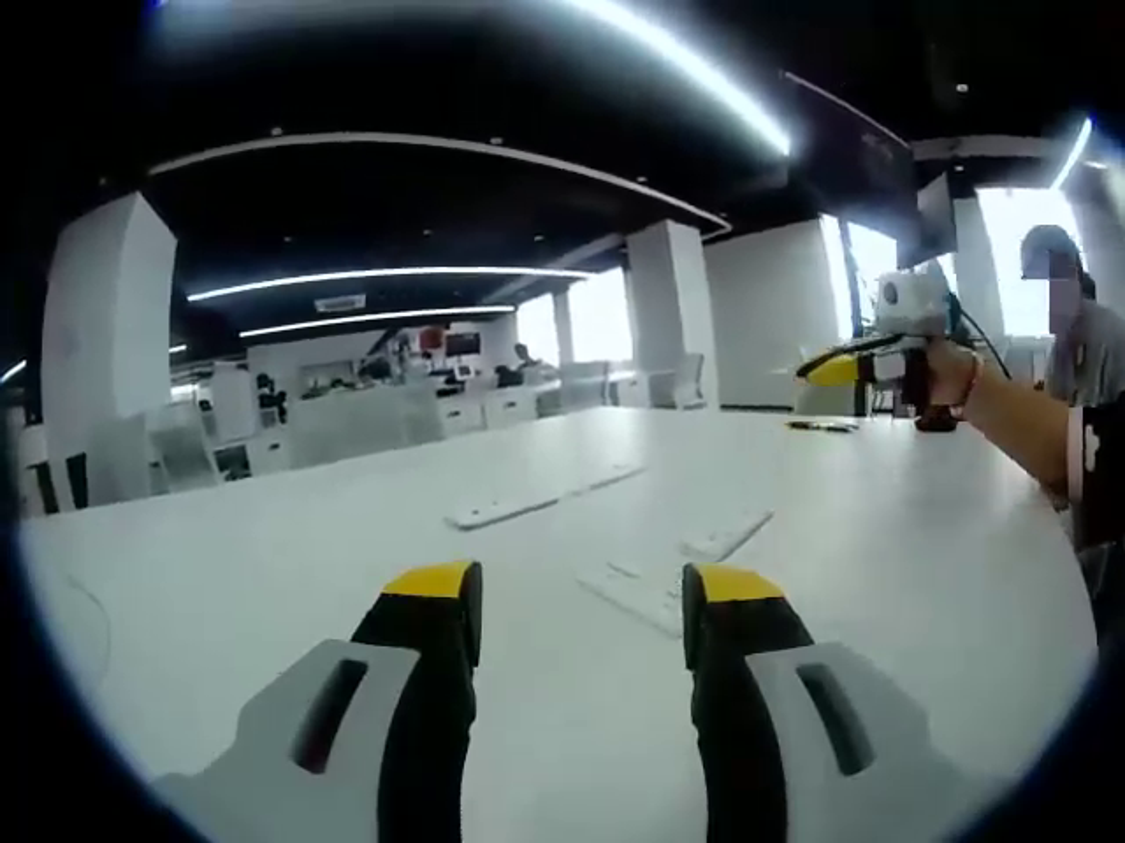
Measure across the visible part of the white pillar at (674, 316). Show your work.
Physical size: about 113.1 cm
Edges: (632, 322), (711, 312)
Size in the image = sqrt((711 - 632)^2 + (322 - 312)^2) = 80 px
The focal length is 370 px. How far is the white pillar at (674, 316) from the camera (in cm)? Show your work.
Depth = focal length * physical size / size in the image = 370 * 113.1 / 80 = 523.1 cm
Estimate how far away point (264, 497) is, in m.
0.562
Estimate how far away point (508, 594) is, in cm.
26.8
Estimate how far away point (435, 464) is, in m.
0.747
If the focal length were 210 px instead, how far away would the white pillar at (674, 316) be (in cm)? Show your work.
Depth = focal length * physical size / size in the image = 210 * 113.1 / 80 = 296.9 cm
